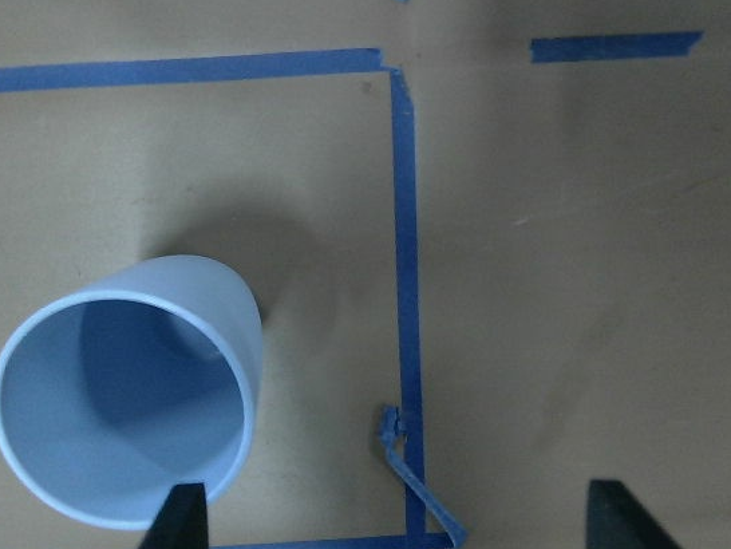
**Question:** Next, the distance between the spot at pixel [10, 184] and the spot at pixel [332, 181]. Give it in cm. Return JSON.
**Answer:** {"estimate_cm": 14.2}

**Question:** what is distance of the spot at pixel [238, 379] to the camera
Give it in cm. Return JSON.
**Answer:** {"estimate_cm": 19.0}

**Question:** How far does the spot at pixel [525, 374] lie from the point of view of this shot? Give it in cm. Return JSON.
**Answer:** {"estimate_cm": 30.1}

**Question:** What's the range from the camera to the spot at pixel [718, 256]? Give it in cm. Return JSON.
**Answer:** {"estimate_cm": 28.9}

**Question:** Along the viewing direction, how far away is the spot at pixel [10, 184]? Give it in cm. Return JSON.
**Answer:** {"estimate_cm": 26.9}

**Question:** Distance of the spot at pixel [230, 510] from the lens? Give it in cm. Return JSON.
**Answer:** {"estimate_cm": 31.5}

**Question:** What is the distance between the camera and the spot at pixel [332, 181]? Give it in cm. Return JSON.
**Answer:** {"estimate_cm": 27.4}

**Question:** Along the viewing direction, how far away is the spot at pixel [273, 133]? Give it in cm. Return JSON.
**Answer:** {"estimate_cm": 26.7}

